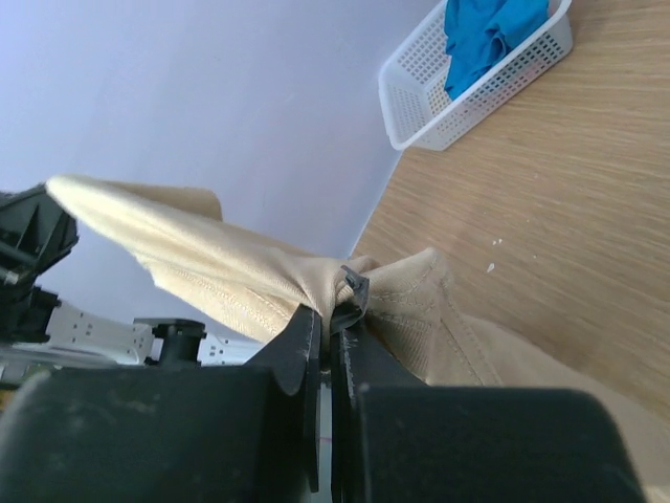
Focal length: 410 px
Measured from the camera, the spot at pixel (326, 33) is 31.5 in away.
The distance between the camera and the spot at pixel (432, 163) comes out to 31.8 in.
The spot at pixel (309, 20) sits 30.6 in from the camera.
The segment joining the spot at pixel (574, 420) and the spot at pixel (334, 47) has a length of 35.2 in.
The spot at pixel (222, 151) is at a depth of 31.5 in.
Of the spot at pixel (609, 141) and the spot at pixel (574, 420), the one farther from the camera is the spot at pixel (609, 141).
